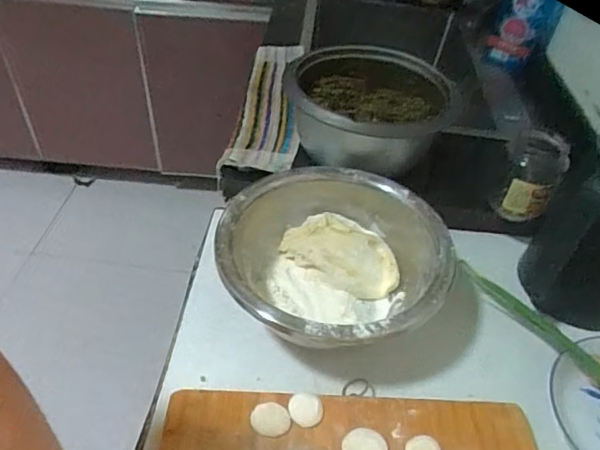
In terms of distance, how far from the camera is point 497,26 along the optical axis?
119.2 cm

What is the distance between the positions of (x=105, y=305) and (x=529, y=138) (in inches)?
56.63

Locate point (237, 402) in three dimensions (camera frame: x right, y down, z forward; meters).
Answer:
(-0.065, 0.183, 0.525)

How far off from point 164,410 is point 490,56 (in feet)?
3.08

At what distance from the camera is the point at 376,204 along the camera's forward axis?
0.69 metres

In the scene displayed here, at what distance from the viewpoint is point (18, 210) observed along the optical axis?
184.7cm

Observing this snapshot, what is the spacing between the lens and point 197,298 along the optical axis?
653 mm

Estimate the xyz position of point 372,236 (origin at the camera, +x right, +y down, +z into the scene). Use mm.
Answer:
(97, 15, 679)

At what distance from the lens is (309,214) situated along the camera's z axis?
73.3 cm

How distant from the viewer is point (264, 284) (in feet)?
2.18

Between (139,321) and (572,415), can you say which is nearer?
(572,415)

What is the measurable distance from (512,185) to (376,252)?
20.0cm

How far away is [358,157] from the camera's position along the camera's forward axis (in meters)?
0.73

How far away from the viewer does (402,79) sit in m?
0.80

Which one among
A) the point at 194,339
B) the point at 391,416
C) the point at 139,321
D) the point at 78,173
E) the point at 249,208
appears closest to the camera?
the point at 391,416

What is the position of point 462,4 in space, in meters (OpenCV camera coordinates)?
(0.367, -0.499, 1.148)

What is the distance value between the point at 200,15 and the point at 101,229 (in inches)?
33.33

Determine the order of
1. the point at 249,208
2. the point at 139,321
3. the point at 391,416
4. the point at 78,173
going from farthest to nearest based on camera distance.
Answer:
the point at 78,173, the point at 139,321, the point at 249,208, the point at 391,416

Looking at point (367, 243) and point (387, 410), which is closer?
point (387, 410)

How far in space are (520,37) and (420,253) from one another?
60.5cm

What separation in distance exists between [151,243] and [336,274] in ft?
3.86

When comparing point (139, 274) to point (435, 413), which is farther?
point (139, 274)

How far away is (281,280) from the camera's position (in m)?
0.69
